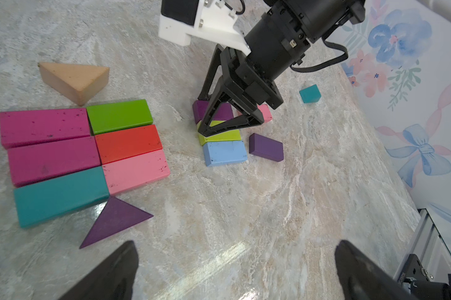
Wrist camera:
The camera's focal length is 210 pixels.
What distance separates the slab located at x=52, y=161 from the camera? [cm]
Its depth is about 18.1 cm.

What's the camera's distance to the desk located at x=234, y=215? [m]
Roughly 0.271 m from the viewpoint.

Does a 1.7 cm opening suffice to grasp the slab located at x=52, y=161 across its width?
no

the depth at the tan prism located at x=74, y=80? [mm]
It's 201 mm away.

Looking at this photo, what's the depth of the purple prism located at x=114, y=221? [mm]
It's about 176 mm away.

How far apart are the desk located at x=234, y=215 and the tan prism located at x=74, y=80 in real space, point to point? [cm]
Just about 22.5 cm.

